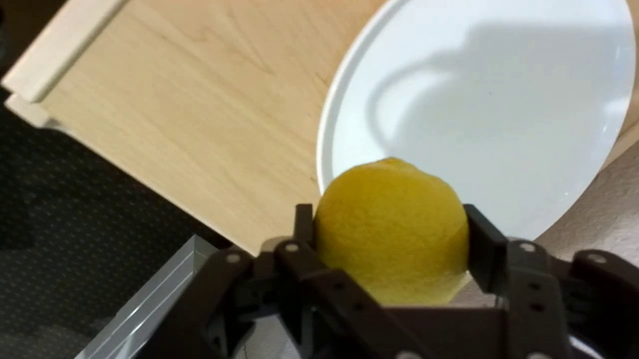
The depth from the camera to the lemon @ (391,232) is 13 centimetres.
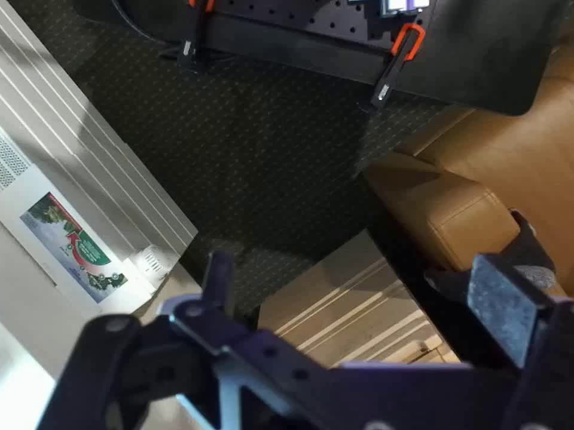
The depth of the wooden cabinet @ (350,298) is 101 centimetres.
